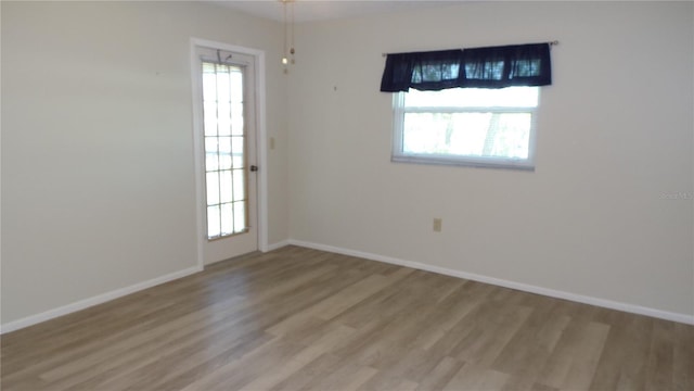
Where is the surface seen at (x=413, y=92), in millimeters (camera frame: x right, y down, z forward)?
(615, -945, 4484)

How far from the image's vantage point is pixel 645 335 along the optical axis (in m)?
3.26

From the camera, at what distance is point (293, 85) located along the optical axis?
518 cm

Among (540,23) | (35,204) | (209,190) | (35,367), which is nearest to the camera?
(35,367)

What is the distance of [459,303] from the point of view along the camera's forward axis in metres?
3.77

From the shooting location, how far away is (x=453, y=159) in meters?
4.31

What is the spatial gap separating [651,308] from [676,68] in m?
1.71

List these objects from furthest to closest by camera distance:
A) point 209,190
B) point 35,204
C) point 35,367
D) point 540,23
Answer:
point 209,190
point 540,23
point 35,204
point 35,367

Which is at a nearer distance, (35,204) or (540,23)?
(35,204)

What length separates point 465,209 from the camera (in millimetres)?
4293

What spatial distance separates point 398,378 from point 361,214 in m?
2.41

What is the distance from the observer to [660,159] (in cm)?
342

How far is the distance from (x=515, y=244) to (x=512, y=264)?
173mm

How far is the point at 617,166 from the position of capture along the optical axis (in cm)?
357

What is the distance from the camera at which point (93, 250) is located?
3576 millimetres

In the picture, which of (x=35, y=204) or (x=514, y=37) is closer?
(x=35, y=204)

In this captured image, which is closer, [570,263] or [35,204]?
[35,204]

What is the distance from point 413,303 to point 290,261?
1.54 metres

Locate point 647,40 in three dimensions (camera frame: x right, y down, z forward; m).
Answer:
(2.09, -1.07, 3.38)

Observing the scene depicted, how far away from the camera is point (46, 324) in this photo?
3270 mm

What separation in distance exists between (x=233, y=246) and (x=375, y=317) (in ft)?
6.39

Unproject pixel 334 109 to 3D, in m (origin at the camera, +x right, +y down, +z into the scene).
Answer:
(-0.13, -0.88, 4.94)

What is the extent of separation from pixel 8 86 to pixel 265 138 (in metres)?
2.34
